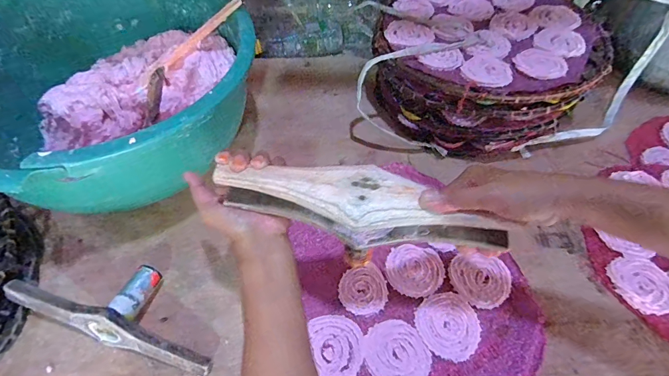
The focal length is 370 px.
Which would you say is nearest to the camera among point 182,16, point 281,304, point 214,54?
point 281,304

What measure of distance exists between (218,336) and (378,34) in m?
0.535

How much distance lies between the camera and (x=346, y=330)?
480mm

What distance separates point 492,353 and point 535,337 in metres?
0.063

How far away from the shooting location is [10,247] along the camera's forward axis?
51.6 centimetres

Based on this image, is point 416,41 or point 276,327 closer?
point 276,327

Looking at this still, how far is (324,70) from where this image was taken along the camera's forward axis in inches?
30.96

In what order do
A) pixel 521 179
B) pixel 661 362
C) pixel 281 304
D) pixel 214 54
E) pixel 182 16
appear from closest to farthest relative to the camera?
pixel 521 179
pixel 281 304
pixel 661 362
pixel 214 54
pixel 182 16

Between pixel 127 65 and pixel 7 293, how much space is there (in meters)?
0.390

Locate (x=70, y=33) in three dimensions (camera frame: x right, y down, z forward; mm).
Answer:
(-475, -278, 661)

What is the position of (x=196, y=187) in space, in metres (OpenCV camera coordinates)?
(-0.153, -0.001, 0.416)

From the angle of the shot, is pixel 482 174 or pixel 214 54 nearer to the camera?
pixel 482 174

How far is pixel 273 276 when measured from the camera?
0.386 metres

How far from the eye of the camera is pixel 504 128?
57.5cm

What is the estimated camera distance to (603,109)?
71.6 cm

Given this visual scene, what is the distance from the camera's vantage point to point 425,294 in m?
0.509

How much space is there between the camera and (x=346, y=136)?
0.682 meters

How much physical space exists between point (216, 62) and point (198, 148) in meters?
0.181

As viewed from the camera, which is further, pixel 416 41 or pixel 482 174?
pixel 416 41

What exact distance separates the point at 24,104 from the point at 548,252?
0.875 m

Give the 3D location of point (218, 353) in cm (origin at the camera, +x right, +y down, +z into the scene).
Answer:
(-14.4, 20.5, 47.0)

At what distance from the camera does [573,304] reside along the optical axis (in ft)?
1.661

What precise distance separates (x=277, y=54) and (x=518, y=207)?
0.760 metres
